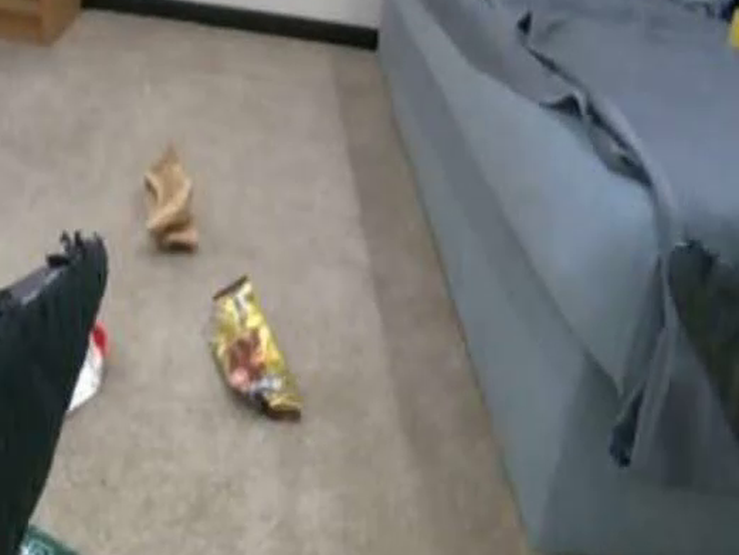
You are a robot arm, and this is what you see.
What's the camera depth reading for pixel [694, 176]?
536 millimetres.
Give me the range from the camera to pixel [610, 498].
647 millimetres.
Which has the larger distance to the camera, pixel [558, 278] or pixel [656, 19]?
Pixel [656, 19].
Which is closest to the camera between pixel [219, 78] and pixel [495, 220]?
Pixel [495, 220].
Tell me how far it is between pixel [553, 39] and pixel [495, 220].
170 millimetres.
Depth of pixel [553, 39] from the viewer?
807 millimetres.
how far is pixel [558, 278] from pixel [610, 498] in real life
166 millimetres.
